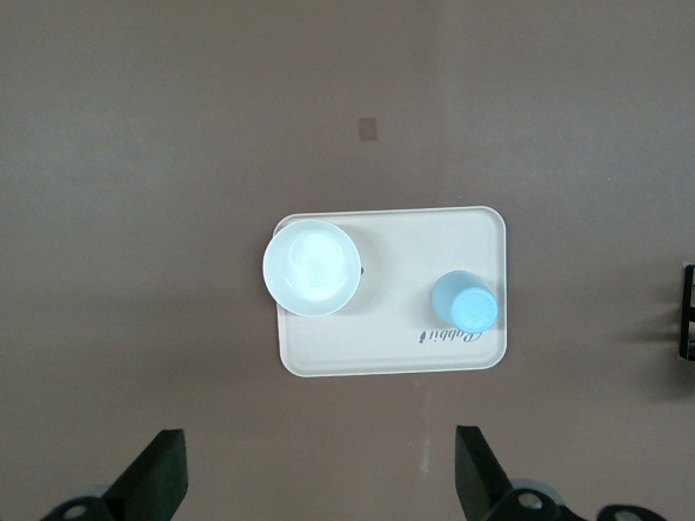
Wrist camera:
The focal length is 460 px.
what is distance of the spot at pixel (66, 104) to the camera
No need to be exact.
Around 0.59 m.
Distance of the white bowl from the lens? No need to be exact.
Around 0.59 m.
Locate the tray with one point.
(383, 354)
Point to a light blue cup, then give the depth in m.
(465, 306), 0.52 m
